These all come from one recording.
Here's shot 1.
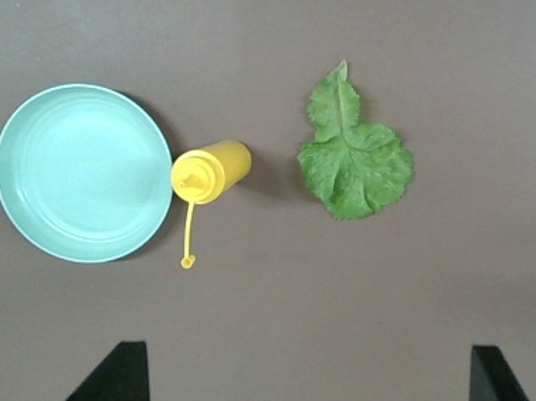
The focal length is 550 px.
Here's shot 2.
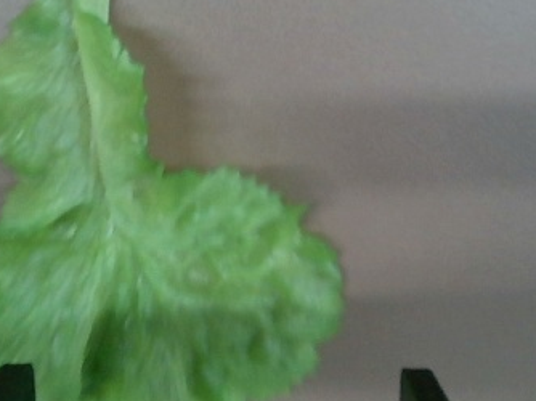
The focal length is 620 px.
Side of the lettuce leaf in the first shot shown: right.
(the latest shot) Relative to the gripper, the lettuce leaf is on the left.
